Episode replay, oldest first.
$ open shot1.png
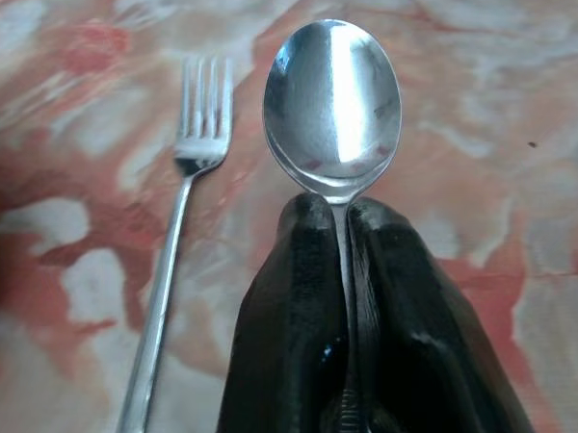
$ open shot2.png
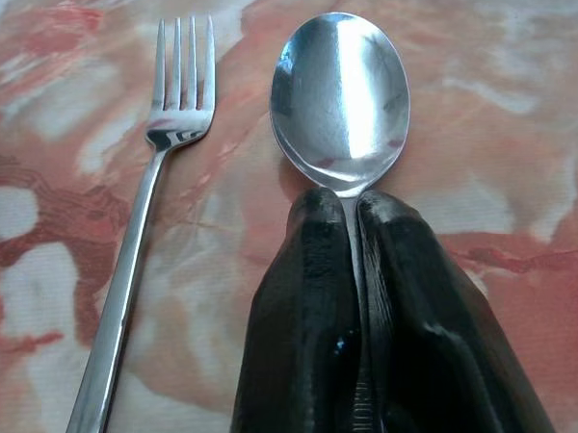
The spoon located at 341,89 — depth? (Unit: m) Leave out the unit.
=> 0.124
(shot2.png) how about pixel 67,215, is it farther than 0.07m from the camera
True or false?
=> true
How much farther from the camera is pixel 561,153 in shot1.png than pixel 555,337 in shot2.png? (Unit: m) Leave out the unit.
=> 0.071
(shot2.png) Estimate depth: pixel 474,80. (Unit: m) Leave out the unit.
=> 0.142
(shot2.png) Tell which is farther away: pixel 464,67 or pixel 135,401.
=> pixel 464,67
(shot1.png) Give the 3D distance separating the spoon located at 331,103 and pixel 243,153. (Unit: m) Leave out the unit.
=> 0.062
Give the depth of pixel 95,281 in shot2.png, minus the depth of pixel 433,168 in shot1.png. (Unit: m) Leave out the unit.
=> -0.052
